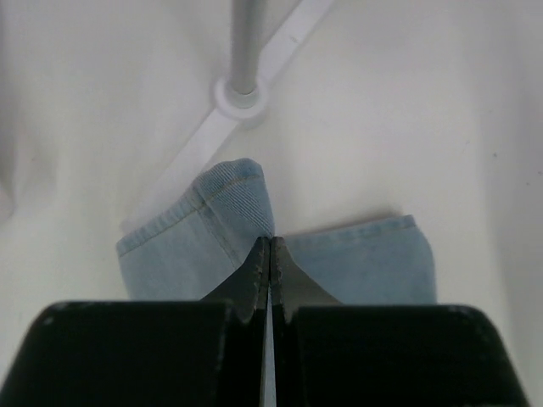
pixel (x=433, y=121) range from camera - 0.373 m
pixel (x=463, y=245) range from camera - 0.345 m
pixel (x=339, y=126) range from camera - 0.363 m
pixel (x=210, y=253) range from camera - 0.246 m
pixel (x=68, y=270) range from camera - 0.311 m
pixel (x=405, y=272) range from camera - 0.325 m
